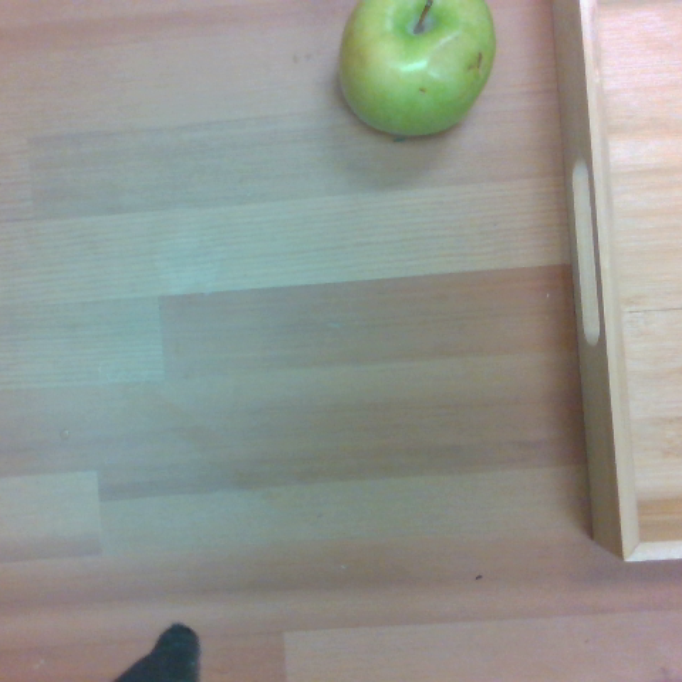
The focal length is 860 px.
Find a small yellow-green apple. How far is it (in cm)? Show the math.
Position in the image: (417, 64)
Edges: (338, 68), (492, 68)
Apparent size = 492 - 338 = 154 px
True size ≈ 5.9 cm
Depth = focal length · true size / apparent size = 860 · 5.9 / 154 = 32.9 cm
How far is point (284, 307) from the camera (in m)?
0.371
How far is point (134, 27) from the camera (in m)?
0.378
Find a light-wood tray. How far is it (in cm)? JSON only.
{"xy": [615, 284], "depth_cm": 32.9}
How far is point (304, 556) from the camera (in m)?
0.367
